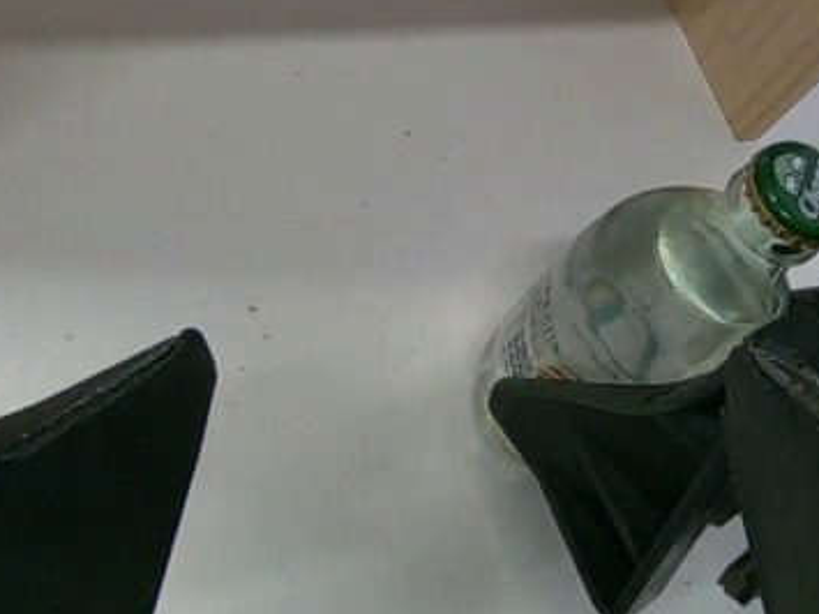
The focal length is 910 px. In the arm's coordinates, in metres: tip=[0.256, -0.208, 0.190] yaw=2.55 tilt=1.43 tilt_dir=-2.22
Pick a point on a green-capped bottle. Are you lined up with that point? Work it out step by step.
Green-capped bottle: pixel (674, 273)
Where the gripper would land if it went straight down: (280, 569)
Gap right in the image ≈ 0.071 m
Gap up in the image ≈ 0.055 m
Image right, in the arm's axes = (cos(yaw), sin(yaw)) = (cos(2.55), sin(2.55)) = (-0.830, 0.558)
Image up, in the arm's axes = (-sin(yaw), cos(yaw)) = (-0.558, -0.830)
Move = gap right × image right + gap up × image up = 0.071 × (-0.830, 0.558) + 0.055 × (-0.558, -0.830) = (-0.090, -0.006) m
Target = tip + move = (0.256, -0.208) + (-0.090, -0.006) = (0.166, -0.214) m
Length of the move = √((-0.090)² + (-0.006)²) = 0.090 m
Lined up (within 0.02 m)? 0.090 ≥ 0.02, so no
